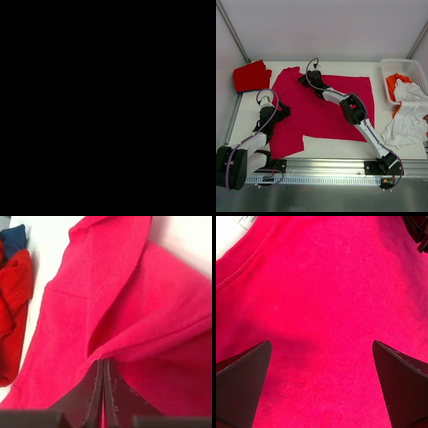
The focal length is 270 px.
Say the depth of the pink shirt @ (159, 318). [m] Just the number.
0.14

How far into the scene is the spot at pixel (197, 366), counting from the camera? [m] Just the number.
0.14

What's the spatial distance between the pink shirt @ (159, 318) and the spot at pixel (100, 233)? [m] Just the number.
0.10

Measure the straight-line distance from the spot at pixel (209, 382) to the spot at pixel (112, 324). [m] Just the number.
0.08

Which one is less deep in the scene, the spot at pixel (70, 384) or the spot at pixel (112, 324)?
spot at pixel (112, 324)

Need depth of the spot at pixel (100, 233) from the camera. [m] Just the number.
0.22

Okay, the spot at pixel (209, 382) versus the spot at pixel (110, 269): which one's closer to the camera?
spot at pixel (209, 382)

